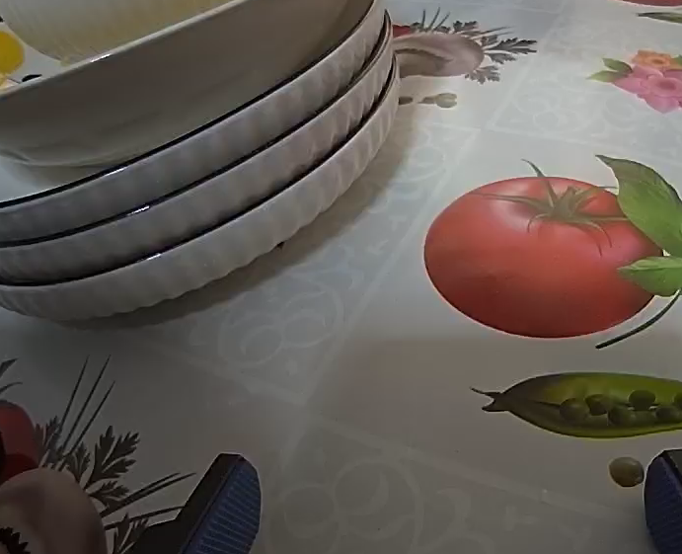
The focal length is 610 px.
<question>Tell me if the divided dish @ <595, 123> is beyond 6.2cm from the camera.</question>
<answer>No divided dish in view, so I can't say.</answer>
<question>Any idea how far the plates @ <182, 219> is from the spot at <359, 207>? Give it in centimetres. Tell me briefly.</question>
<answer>The Euclidean distance from the plates @ <182, 219> to the spot at <359, 207> measures 6.8cm.</answer>
